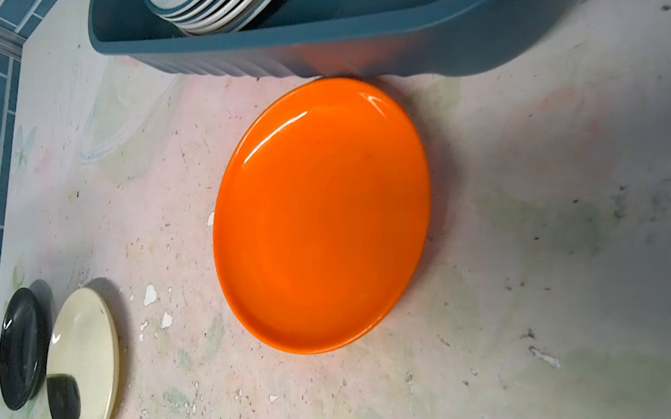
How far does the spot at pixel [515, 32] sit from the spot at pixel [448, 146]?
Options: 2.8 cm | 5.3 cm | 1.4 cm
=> 5.3 cm
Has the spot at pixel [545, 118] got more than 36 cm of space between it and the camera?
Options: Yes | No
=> No
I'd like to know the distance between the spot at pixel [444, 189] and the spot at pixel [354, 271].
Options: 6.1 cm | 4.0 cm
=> 6.1 cm
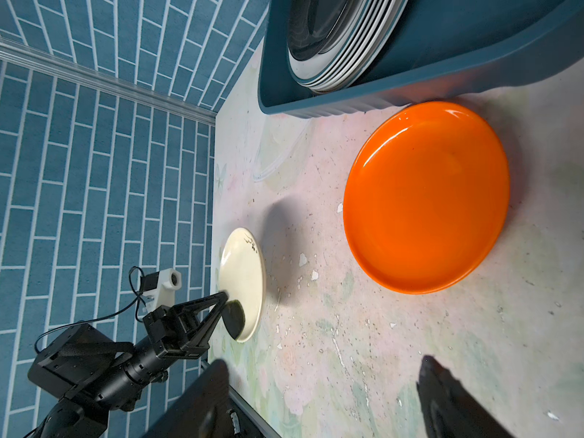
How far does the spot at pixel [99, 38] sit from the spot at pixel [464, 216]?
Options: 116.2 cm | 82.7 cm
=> 82.7 cm
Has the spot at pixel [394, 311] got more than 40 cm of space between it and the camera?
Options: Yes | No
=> No
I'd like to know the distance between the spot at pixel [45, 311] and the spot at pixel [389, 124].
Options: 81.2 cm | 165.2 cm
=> 81.2 cm
